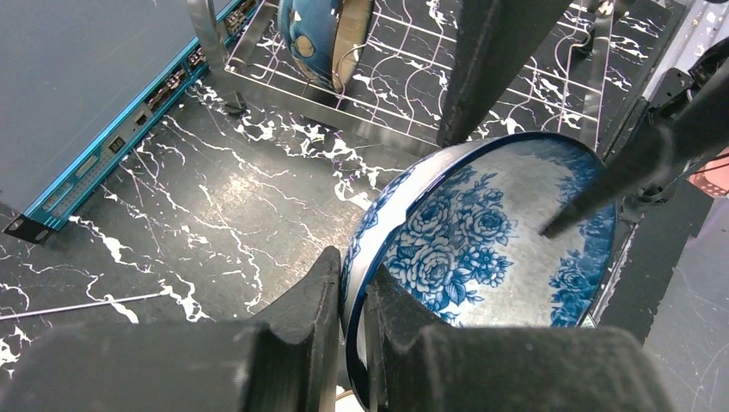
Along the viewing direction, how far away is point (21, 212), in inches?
Approximately 12.6 inches.

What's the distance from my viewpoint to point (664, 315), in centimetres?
It's about 38.5 centimetres away.

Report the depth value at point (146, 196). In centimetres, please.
Roughly 37.9 centimetres from the viewpoint.

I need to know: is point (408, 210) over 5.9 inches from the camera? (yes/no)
No.

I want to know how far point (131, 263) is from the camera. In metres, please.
0.355 metres or so.

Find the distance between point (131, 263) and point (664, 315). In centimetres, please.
Estimated: 54.3 centimetres.

